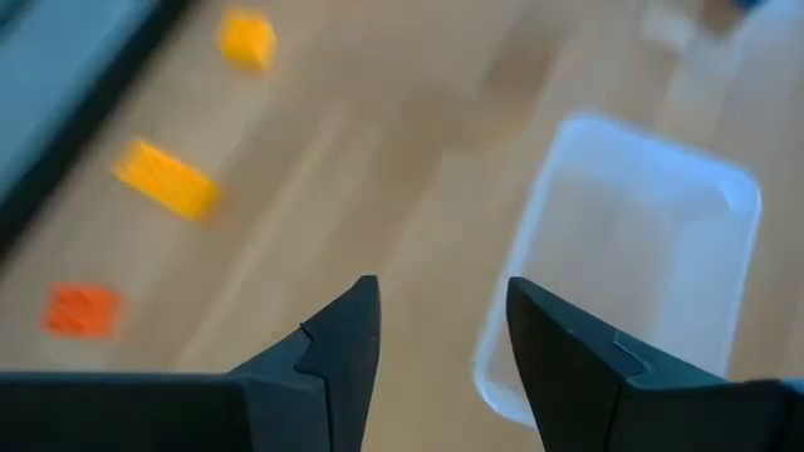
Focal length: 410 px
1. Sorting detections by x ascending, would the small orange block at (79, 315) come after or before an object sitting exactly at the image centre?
before
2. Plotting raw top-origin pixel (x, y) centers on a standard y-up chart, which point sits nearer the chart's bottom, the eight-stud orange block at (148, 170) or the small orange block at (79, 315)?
the eight-stud orange block
